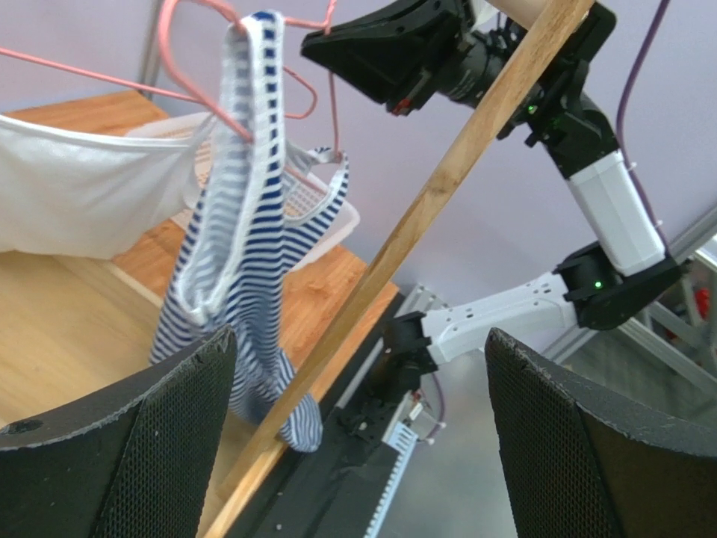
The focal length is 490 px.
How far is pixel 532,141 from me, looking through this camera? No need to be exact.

roughly 45 centimeters

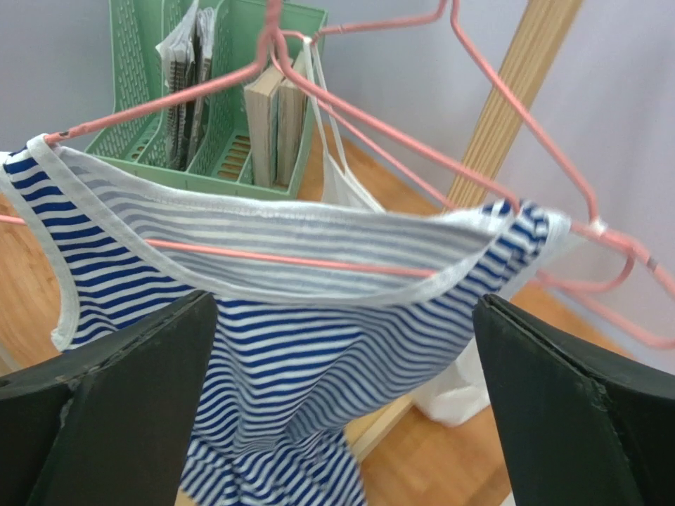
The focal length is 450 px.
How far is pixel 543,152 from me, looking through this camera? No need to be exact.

roughly 68 centimeters

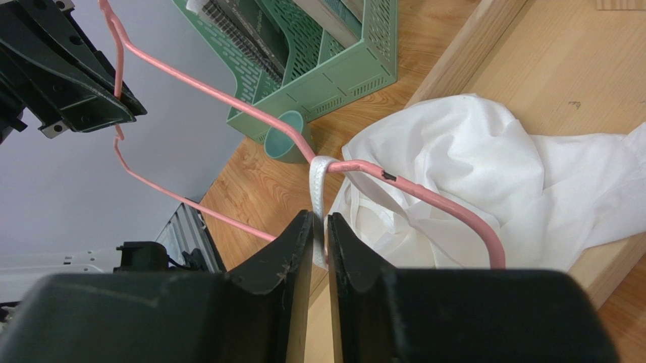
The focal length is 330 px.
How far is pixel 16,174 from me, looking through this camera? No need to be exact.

roughly 66 centimeters

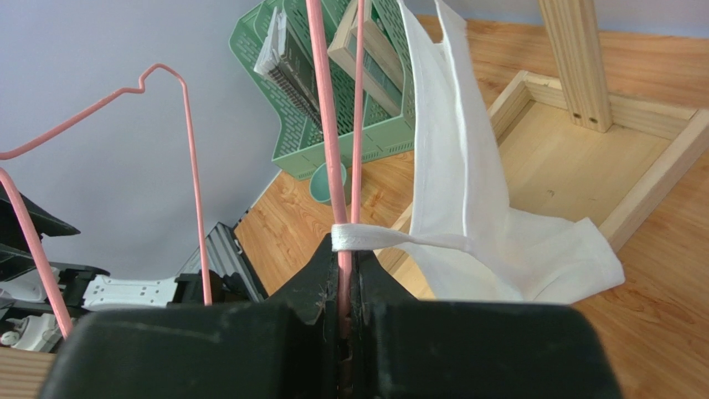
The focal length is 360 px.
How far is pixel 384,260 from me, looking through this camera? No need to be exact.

roughly 55 centimeters

